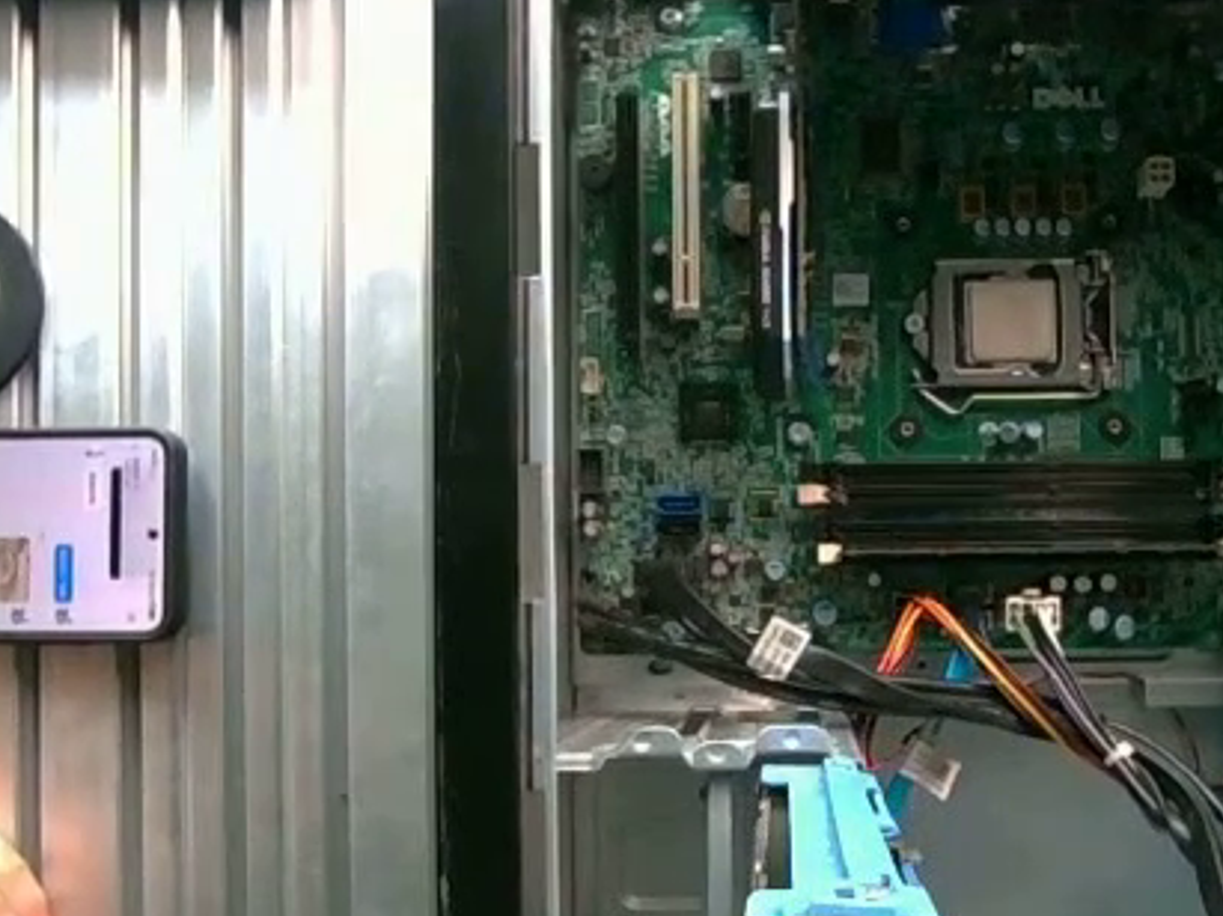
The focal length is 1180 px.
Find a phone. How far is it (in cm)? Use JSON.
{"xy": [34, 533], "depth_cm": 43.4}
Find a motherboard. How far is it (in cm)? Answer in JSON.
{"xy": [912, 334], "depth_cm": 42.5}
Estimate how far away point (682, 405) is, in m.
0.425
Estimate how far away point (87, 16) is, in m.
0.451
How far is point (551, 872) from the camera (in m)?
0.277
